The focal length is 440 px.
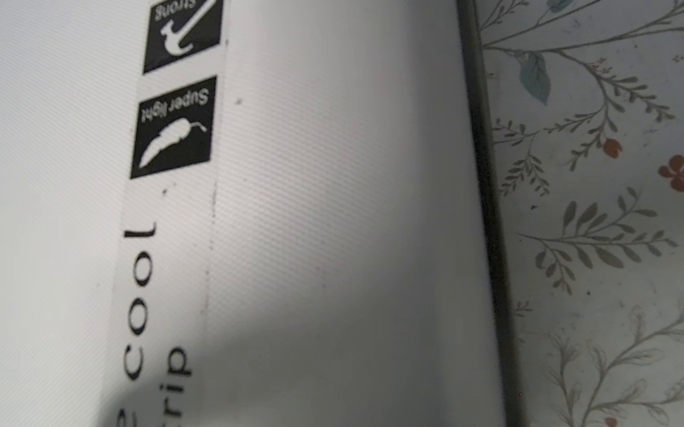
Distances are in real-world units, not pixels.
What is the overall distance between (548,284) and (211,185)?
217mm

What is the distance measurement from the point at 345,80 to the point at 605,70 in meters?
0.236

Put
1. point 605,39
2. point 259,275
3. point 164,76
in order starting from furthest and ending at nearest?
point 605,39 > point 164,76 > point 259,275

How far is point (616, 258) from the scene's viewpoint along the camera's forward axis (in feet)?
0.802

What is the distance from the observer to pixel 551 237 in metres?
0.260

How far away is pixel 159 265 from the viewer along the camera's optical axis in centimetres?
9.6

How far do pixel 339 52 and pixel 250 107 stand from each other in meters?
0.022

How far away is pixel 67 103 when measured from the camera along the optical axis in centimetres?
12.3

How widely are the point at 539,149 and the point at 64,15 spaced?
0.250 m

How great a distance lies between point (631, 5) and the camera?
0.273m

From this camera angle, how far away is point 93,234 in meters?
0.106

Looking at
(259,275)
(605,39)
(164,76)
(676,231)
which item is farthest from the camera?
(605,39)

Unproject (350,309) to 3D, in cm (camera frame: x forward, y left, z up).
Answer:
(8.4, -0.1, -1.7)

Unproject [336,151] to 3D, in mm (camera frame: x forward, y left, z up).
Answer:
(89, 2, 12)

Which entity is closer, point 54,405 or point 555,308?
point 54,405

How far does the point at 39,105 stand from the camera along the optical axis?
130 millimetres

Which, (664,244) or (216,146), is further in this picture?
(664,244)

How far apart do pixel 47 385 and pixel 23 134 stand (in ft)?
0.250

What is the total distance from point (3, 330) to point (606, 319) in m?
0.262

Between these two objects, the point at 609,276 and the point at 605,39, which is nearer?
the point at 609,276

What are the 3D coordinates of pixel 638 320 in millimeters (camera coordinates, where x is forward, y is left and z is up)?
(234, -143, -50)

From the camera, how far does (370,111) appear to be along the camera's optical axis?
9.1 cm

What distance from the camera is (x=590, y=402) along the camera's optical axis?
23.3 cm
